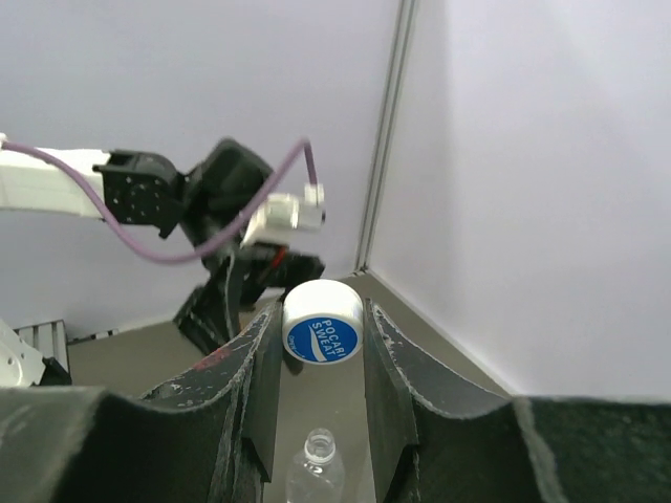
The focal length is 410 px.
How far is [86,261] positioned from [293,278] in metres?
0.550

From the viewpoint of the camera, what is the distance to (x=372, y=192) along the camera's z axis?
1.063 metres

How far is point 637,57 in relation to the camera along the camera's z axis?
0.565 meters

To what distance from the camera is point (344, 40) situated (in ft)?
2.763

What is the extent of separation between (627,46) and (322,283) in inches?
26.43

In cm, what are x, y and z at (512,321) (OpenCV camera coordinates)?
(34.7, 13.0, 80.3)

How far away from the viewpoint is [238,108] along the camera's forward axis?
79.6 centimetres

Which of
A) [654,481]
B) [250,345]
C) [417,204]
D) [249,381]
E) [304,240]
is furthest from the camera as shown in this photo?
[304,240]

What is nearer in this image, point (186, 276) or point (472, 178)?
point (472, 178)

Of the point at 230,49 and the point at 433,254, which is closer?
the point at 230,49

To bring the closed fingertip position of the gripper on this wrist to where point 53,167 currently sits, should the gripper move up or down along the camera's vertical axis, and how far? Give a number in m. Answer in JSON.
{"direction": "up", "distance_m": 0.101}

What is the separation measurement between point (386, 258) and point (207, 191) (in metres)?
0.742

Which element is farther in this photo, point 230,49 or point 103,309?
point 103,309

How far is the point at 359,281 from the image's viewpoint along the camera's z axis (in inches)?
42.52

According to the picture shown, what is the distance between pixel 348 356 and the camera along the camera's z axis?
0.471 ft

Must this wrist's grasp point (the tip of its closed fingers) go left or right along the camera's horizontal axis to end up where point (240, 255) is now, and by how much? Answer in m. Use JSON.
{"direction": "left", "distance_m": 0.078}

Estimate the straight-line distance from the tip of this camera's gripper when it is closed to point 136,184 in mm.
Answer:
317

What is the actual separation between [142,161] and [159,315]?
0.587 m

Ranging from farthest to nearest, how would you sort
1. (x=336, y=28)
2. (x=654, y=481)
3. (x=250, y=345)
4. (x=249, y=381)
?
(x=336, y=28) → (x=250, y=345) → (x=249, y=381) → (x=654, y=481)

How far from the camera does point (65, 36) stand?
61.0 centimetres

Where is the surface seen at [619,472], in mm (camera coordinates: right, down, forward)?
(22, 17, 31)

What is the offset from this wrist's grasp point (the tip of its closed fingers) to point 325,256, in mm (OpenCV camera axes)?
(-23, -17, 958)

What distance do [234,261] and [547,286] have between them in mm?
604

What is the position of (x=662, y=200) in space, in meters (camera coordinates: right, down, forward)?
(0.458, -0.076, 0.569)

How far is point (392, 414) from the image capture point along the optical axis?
71mm

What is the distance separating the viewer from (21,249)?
71.4 cm

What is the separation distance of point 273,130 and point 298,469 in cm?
65.4
